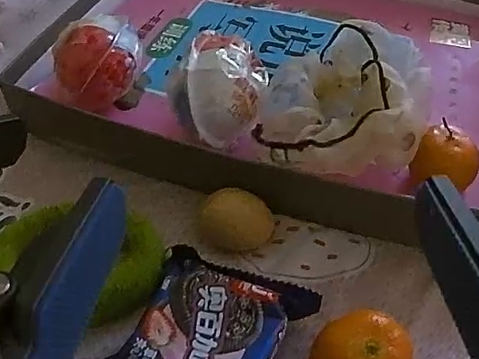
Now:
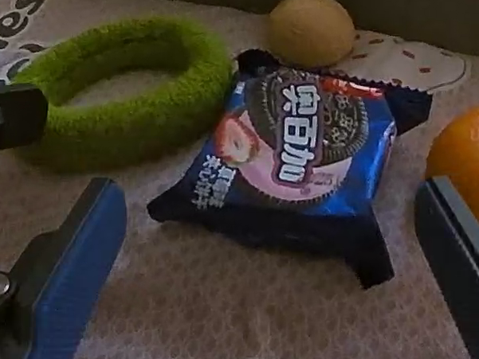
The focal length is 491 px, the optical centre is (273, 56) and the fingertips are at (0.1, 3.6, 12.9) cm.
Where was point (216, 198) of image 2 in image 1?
out of view
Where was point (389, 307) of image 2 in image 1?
out of view
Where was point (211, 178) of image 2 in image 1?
[139, 356]
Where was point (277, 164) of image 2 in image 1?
[188, 349]
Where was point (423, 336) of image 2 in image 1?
out of view
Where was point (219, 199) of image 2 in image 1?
out of view
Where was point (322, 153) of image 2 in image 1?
[223, 343]
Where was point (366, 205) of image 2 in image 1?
out of view
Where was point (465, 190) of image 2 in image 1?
out of view
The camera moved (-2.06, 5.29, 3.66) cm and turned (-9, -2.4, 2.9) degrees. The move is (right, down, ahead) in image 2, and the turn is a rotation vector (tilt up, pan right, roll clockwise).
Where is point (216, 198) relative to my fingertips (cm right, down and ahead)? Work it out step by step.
In image 1: out of view, so can't triangulate
Estimated depth ≈ 12.6 cm
Right of the camera ≈ -1.5 cm
Down from the camera ≈ 3.8 cm
Offset = (right, down, depth) - fingertips = (-1.5, 3.8, 12.6) - (0.1, 3.6, 12.9) = (-1.6, 0.2, -0.3) cm
Would the fingertips close on that exact spot? yes
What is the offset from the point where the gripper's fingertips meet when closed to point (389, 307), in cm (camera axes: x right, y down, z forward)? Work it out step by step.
In image 1: out of view, so can't triangulate
Estimated depth ≈ 12.1 cm
Right of the camera ≈ 3.2 cm
Down from the camera ≈ 7.0 cm
Offset = (right, down, depth) - fingertips = (3.2, 7.0, 12.1) - (0.1, 3.6, 12.9) = (3.1, 3.4, -0.8) cm
Would the fingertips close on that exact spot? no
